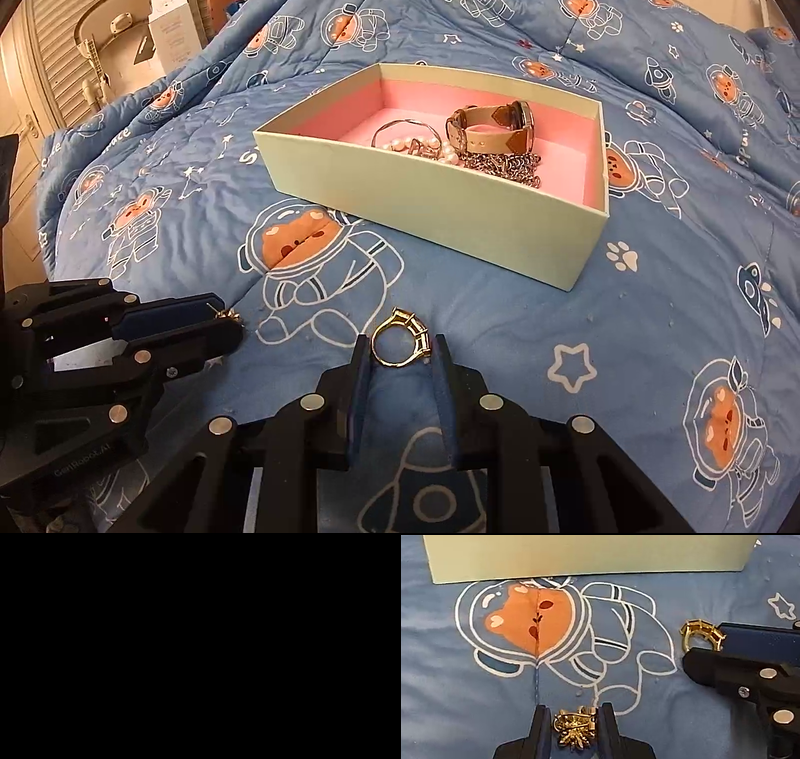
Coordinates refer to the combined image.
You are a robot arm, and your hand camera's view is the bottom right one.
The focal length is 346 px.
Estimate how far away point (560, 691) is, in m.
0.142
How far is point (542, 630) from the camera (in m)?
0.164
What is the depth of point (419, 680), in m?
0.133
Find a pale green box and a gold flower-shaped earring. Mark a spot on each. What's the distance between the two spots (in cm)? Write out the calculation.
Pale green box: pixel (588, 542), depth ≈ 17.7 cm
Gold flower-shaped earring: pixel (575, 726), depth ≈ 12.7 cm
Offset across the image ≈ 8.2 cm
Depth offset = 17.7 - 12.7 = 5.0 cm
Straight-line distance = √(offset across the image² + depth offset²) = √(8.2² + 5.0²) = 9.6 cm
